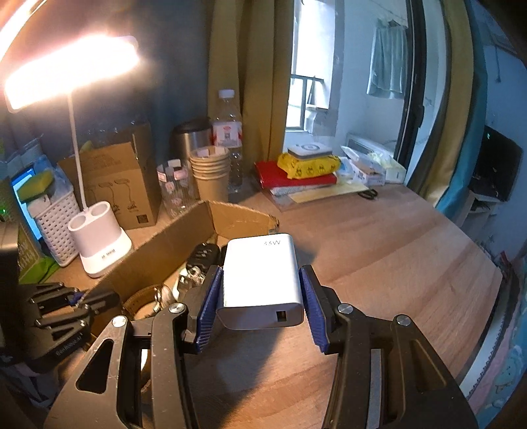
Question: Determine whether the white charger is wider than 6 cm.
Answer: no

Question: Looking at this photo, is the white charger or the tabletop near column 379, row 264 farther from where the picture was taken?
Answer: tabletop

